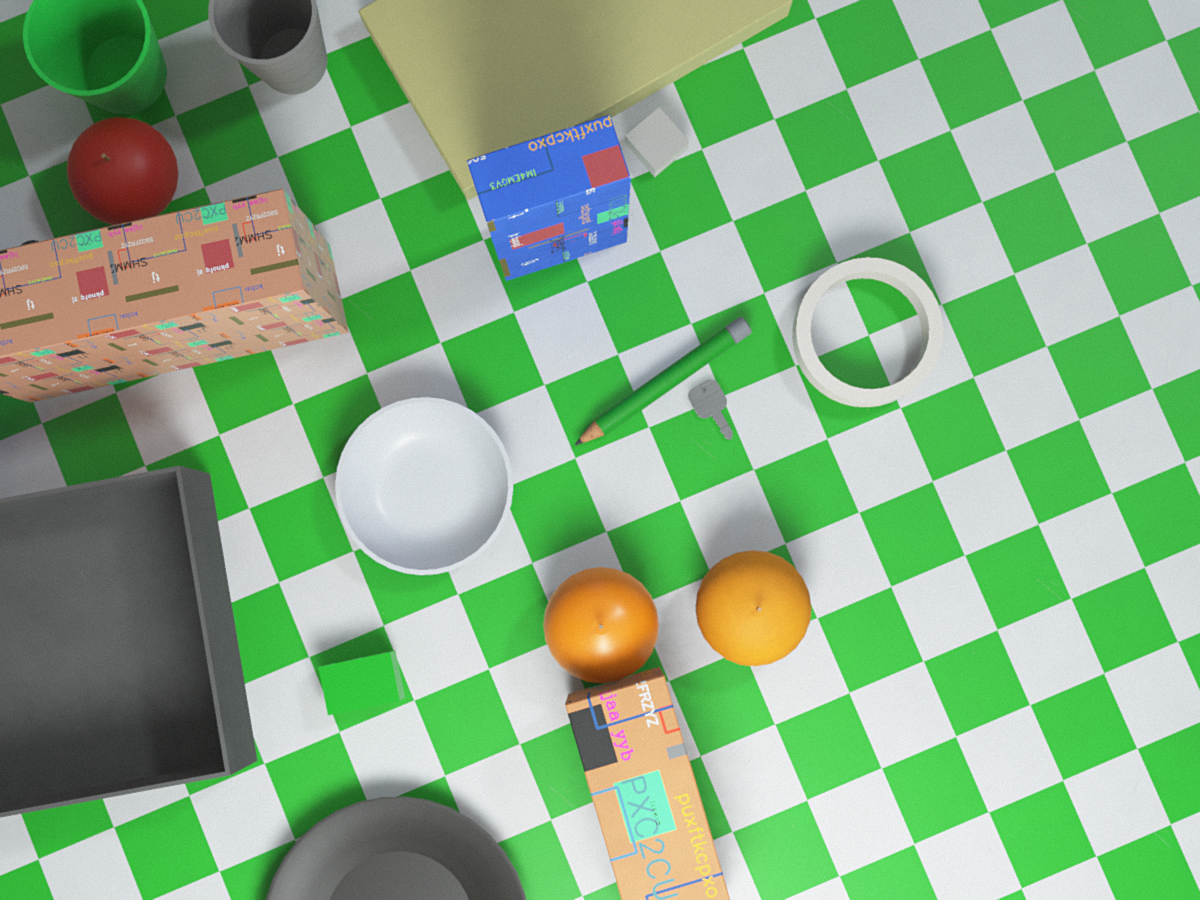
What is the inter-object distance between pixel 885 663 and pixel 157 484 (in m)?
0.48

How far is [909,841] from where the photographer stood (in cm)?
106.1

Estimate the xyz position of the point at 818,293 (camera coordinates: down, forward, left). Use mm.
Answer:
(-100, 1064, -140)

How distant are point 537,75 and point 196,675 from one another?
0.44 meters

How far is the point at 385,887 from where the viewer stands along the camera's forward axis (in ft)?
3.46

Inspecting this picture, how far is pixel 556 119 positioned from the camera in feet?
3.50

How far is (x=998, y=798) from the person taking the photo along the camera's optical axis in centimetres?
106.3

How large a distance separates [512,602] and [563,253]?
22.7 cm

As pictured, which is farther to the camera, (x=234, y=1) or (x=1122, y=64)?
(x=1122, y=64)

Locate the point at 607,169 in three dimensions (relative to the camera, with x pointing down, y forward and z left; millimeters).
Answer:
(-154, 914, -4)

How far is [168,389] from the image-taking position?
1.08 m

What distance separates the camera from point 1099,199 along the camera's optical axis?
3.582 feet

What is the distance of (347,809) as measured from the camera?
3.427 feet

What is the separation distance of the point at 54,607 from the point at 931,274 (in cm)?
61.0

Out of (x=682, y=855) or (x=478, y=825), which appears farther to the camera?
(x=478, y=825)

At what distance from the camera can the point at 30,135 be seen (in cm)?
109.8
